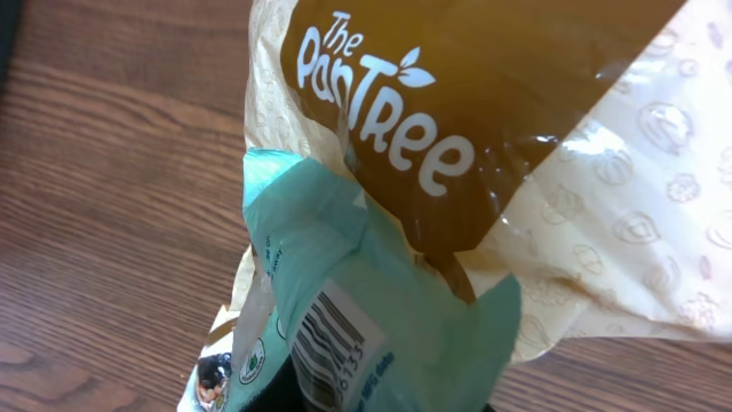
- How far does the spot at pixel (x=86, y=310) sit from the spot at pixel (x=143, y=268) (m)? Number only.
= 0.043
- distance from camera to the spot at pixel (x=86, y=310) (m)? Number only.
= 0.208
- Nearer to camera: the spot at pixel (x=691, y=159), or the spot at pixel (x=143, y=268)?
= spot at pixel (x=691, y=159)
- How far off is the spot at pixel (x=229, y=38) from whoever took this picture (m)? Number only.
= 0.203
